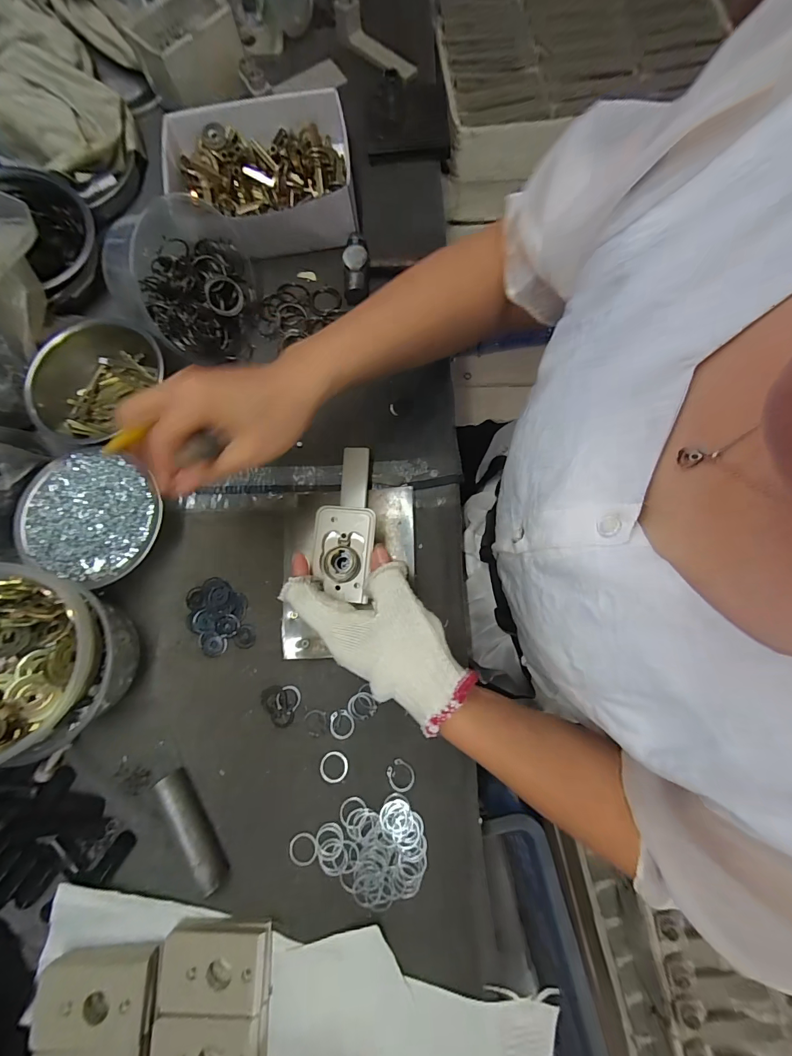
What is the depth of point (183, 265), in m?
0.370
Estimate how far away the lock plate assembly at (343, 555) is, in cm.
32.6
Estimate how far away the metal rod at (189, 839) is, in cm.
32.8
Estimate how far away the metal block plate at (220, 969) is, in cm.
30.5
